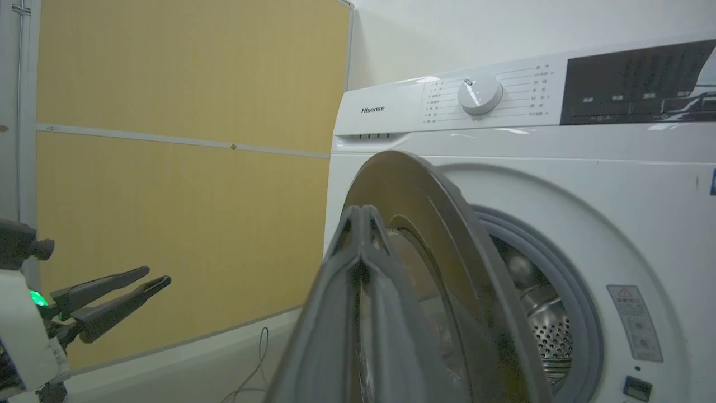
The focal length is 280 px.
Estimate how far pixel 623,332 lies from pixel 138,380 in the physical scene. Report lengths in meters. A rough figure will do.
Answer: 1.20
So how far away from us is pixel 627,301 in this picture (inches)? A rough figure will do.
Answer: 11
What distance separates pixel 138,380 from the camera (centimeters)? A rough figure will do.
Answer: 83
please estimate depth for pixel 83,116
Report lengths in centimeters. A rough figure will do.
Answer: 66
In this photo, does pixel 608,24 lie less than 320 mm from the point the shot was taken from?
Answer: no
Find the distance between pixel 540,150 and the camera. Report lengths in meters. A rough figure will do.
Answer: 0.34
